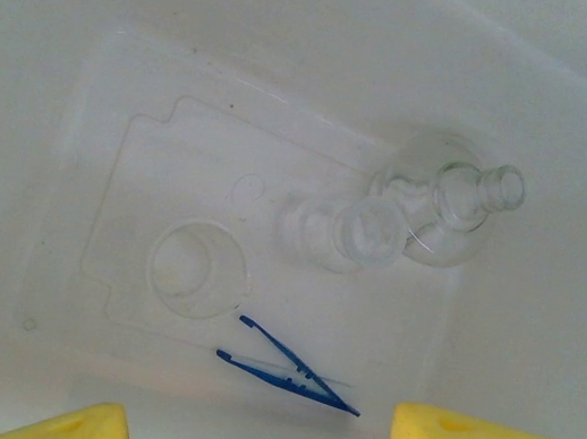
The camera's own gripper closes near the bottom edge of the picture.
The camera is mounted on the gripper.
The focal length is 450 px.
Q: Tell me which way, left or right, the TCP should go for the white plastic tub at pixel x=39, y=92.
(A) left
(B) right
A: A
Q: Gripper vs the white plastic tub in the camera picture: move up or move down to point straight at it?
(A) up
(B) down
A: A
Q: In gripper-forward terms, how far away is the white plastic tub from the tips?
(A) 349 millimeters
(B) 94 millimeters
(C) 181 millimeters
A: C
